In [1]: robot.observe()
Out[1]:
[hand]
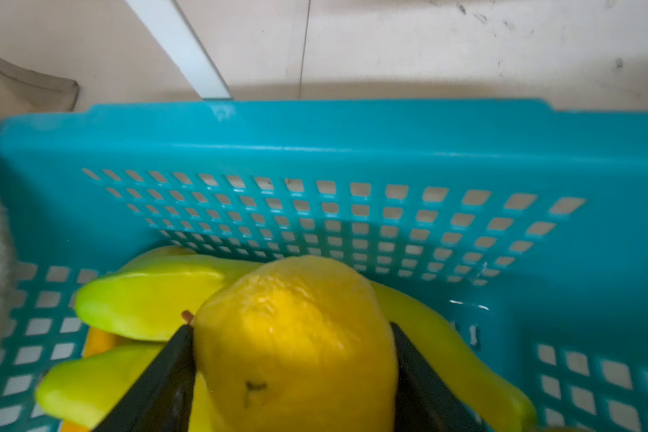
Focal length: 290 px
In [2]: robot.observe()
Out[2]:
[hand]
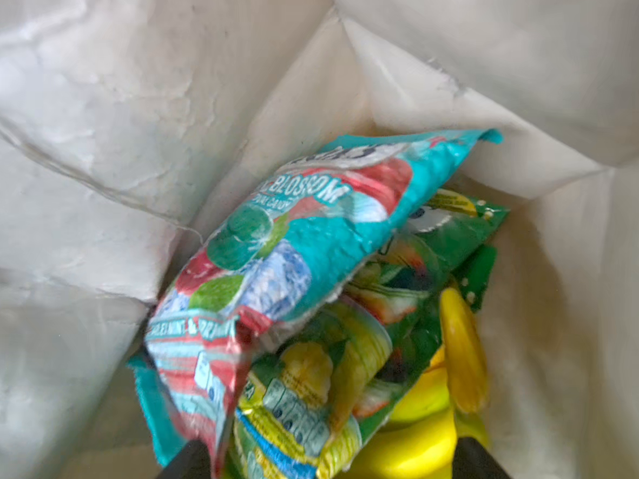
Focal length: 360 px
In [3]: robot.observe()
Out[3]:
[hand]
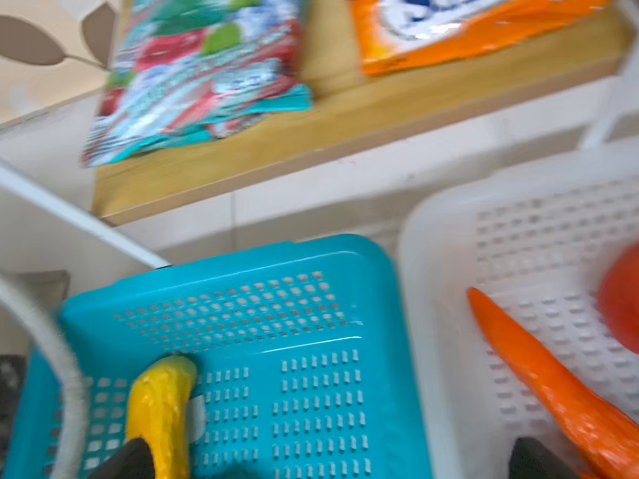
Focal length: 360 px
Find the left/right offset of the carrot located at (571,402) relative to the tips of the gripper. right by 14.7 centimeters
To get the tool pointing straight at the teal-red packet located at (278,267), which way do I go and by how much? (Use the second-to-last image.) left by 1.6 centimeters, up by 2.8 centimeters
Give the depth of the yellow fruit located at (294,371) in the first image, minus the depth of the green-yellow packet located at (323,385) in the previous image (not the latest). -7.9 centimeters
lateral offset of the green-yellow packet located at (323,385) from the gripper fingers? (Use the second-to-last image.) left by 0.2 centimeters
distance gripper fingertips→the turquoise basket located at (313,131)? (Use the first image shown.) 6.3 centimeters
